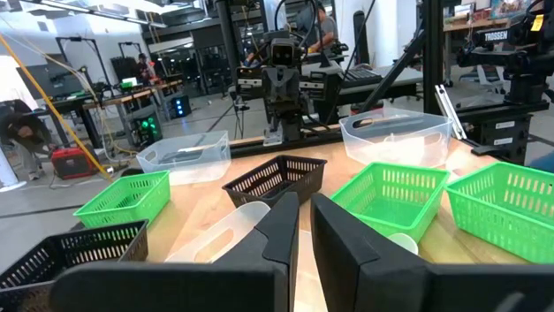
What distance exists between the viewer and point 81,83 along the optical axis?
158.49 inches

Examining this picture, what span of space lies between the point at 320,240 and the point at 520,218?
0.953ft

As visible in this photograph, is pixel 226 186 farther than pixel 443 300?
Yes

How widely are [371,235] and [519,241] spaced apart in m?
0.315

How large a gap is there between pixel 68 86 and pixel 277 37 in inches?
178.13

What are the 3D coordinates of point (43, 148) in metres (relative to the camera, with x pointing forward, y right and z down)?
(4.246, -3.487, -0.105)

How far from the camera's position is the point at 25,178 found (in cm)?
404.9

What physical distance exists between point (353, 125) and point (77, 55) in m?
4.658

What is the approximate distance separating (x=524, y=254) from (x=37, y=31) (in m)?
5.164

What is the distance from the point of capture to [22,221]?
2.740 metres

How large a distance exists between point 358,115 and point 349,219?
2.074 ft

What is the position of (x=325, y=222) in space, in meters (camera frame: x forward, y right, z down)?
(0.081, 0.014, 0.019)

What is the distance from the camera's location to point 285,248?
64mm

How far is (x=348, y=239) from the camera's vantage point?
6.8cm

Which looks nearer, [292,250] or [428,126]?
[292,250]

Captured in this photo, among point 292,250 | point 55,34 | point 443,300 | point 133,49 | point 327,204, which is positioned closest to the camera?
point 443,300

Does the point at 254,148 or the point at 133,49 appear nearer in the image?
the point at 254,148

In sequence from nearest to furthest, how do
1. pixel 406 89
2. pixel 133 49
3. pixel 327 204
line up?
pixel 327 204
pixel 406 89
pixel 133 49

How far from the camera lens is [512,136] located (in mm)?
727

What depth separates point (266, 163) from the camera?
1.788 feet

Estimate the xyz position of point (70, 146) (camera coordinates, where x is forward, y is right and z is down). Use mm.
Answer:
(4065, -2957, -138)

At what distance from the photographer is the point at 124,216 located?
45.3 centimetres

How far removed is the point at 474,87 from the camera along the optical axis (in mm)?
3232
